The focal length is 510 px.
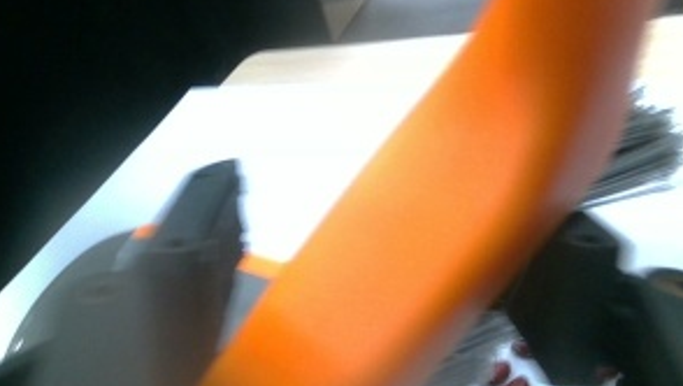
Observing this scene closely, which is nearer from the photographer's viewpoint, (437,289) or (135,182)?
(437,289)

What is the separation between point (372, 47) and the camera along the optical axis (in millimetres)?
503

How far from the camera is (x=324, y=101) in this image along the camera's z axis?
431 millimetres

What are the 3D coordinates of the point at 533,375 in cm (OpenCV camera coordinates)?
(8.0, 7.7, 22.1)

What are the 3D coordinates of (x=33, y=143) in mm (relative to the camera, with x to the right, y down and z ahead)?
(-622, -101, 977)

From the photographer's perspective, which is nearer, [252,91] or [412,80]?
[412,80]

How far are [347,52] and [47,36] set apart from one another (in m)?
0.813

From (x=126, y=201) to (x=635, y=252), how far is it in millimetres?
382

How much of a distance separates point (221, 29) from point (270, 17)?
0.158 m

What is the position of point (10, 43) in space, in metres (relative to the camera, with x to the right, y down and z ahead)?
(-0.654, -0.296, 0.942)

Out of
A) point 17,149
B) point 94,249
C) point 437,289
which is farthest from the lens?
point 17,149

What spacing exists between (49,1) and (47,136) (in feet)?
0.949

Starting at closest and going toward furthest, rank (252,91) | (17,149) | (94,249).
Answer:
(94,249) < (252,91) < (17,149)

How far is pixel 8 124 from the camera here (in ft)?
3.074

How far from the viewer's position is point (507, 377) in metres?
0.224

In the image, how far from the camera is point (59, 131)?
1.019m

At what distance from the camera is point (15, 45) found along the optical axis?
0.950 metres

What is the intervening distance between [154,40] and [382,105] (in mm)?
1035

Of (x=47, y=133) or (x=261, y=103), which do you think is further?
(x=47, y=133)

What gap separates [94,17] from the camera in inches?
43.13

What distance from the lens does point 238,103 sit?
1.597 feet

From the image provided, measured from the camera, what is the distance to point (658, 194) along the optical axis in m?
0.259

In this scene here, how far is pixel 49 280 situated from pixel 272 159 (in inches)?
8.11
